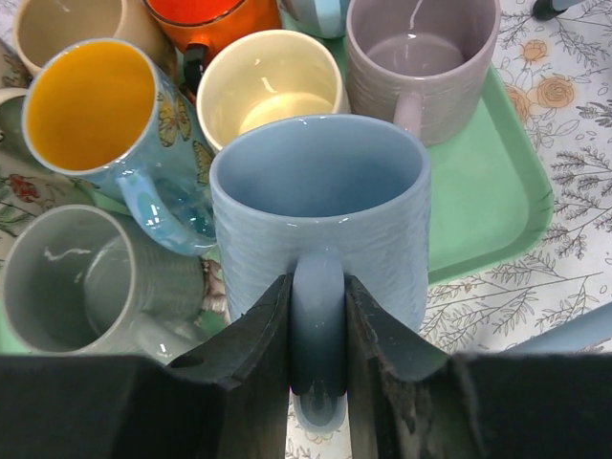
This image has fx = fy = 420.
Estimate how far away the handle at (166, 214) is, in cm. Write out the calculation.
Real span ≈ 7.2 cm
Endpoints: (118, 178), (211, 247)
Apparent span = √((211 − 118)² + (247 − 178)²) = 116 px
Depth = focal length × real span / apparent span = 420 × 7.2 / 116 = 26.1 cm
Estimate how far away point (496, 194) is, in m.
0.303
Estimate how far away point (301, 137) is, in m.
0.198
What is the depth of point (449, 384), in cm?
3.8
